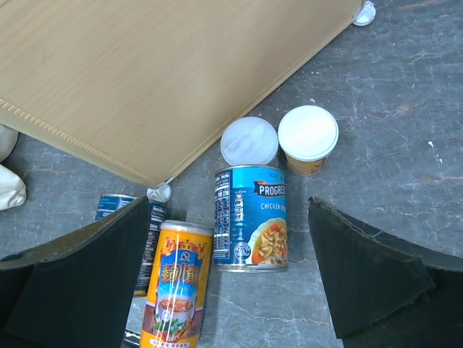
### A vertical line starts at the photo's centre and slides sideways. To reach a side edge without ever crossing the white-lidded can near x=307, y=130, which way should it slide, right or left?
left

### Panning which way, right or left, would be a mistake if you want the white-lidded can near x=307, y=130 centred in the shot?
left

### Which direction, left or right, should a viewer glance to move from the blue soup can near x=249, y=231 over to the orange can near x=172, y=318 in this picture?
left

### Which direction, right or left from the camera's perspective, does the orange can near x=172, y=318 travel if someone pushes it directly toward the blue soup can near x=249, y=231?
right

